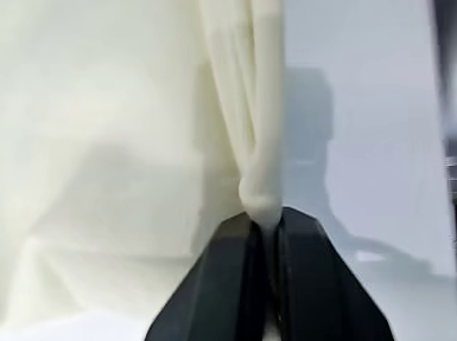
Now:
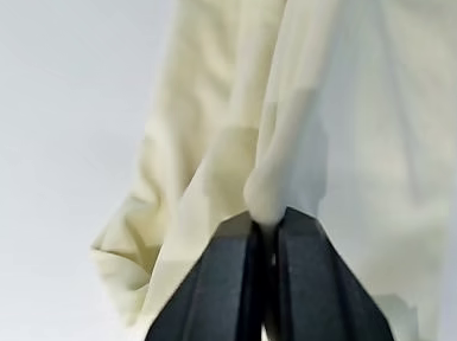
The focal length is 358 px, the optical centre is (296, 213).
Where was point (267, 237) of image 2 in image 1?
on the gripper
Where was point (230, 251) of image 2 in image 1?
on the gripper
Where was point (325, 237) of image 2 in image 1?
on the gripper
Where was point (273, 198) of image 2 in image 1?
moved
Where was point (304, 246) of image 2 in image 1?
on the gripper
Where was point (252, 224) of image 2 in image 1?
on the gripper
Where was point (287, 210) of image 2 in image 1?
on the gripper
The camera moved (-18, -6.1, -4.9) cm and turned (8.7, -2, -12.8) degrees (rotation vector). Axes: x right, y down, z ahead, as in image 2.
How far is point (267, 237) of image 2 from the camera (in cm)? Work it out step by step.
Same point in image 1: it moves with the camera, so can't triangulate
Depth ≈ 8.2 cm
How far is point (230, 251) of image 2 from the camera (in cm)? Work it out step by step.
Same point in image 1: it moves with the camera, so can't triangulate
Depth ≈ 7.2 cm
